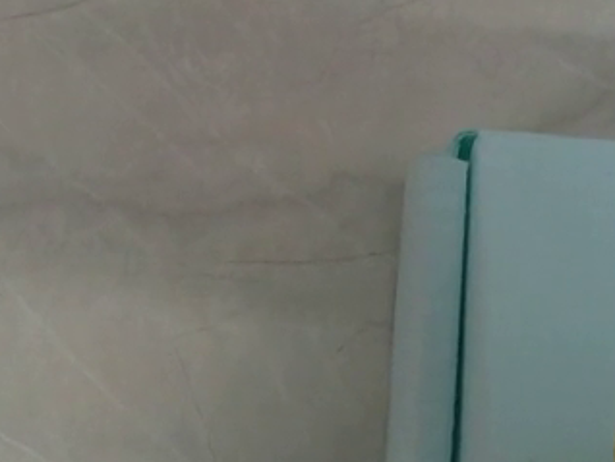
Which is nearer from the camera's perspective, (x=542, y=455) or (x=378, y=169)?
(x=542, y=455)

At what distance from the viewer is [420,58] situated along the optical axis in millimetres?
170

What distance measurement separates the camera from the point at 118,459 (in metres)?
0.165

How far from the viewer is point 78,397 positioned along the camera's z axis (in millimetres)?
165

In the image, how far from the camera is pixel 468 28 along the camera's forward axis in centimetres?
17.0

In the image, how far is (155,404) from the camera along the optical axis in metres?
0.165

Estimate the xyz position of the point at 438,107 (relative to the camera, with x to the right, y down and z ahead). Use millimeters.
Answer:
(29, -28, 169)

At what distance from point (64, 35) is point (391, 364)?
0.104 m

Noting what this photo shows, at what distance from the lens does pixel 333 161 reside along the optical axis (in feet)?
0.552

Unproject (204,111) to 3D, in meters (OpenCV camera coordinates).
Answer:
(-0.023, -0.027, 0.169)

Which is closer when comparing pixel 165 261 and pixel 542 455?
pixel 542 455

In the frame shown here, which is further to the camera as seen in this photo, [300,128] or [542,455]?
[300,128]

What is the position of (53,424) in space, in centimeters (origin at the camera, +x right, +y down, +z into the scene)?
(-5.5, 4.2, 16.5)

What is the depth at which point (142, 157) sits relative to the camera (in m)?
0.168

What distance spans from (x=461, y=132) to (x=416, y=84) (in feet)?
0.047

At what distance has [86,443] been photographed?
0.165 m

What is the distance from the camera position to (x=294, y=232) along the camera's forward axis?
0.167 metres

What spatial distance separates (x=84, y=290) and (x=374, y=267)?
6.4 centimetres

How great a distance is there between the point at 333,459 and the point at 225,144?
7.0 cm

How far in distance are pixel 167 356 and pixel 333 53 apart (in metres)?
0.076

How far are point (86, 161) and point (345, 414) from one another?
0.258 feet
